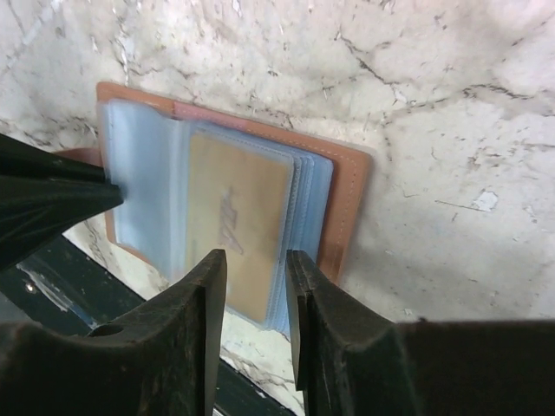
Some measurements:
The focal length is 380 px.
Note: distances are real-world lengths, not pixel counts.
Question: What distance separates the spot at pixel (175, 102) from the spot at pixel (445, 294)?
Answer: 15.3 centimetres

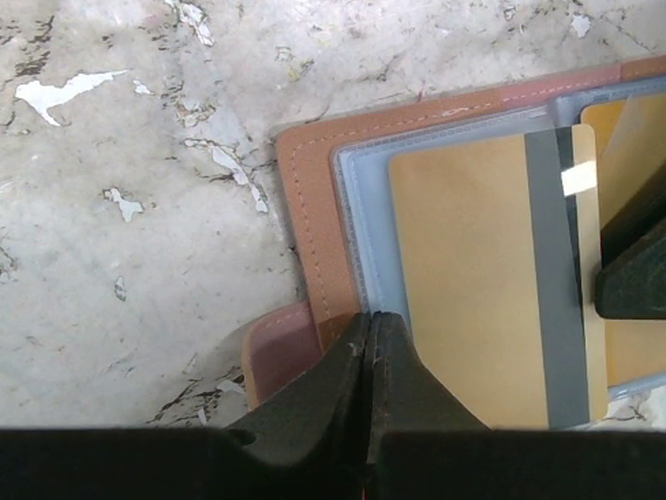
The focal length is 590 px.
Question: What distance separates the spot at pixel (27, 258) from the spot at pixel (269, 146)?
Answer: 5.7 centimetres

